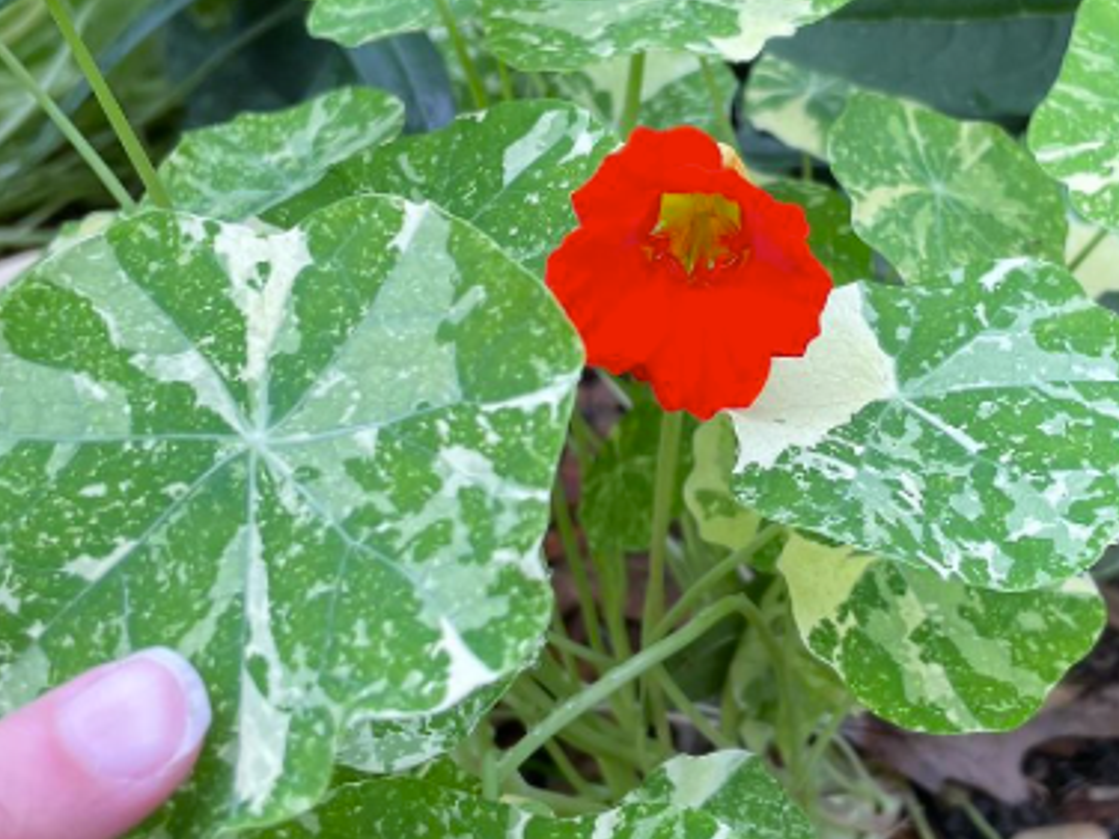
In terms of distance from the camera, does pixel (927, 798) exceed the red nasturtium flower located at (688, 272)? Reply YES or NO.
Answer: YES
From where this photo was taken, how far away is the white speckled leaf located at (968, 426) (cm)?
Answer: 40.0 cm
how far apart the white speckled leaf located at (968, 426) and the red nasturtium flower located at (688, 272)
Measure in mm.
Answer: 49 mm
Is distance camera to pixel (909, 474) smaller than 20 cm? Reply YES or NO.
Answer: NO
